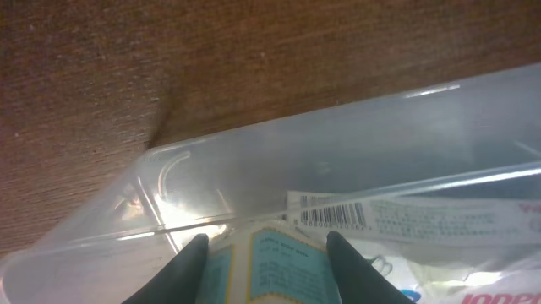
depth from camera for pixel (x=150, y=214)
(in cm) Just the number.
14.3

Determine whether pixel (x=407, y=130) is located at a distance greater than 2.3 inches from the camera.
yes

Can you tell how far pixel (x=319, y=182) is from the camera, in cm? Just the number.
13.3

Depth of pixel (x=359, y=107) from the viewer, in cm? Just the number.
11.6

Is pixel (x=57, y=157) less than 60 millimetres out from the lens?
no

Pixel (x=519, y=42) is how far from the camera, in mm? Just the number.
101

